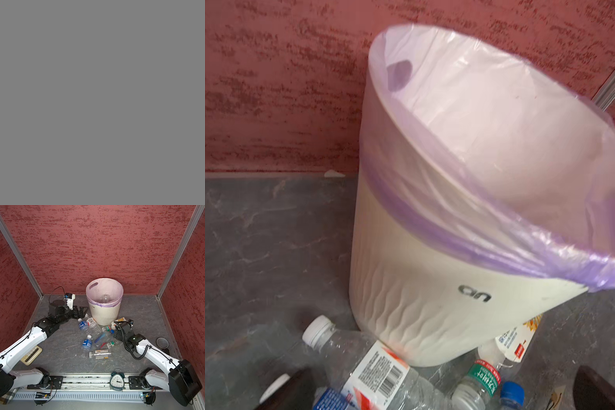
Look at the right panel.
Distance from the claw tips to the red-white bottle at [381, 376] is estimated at 22.0 centimeters.
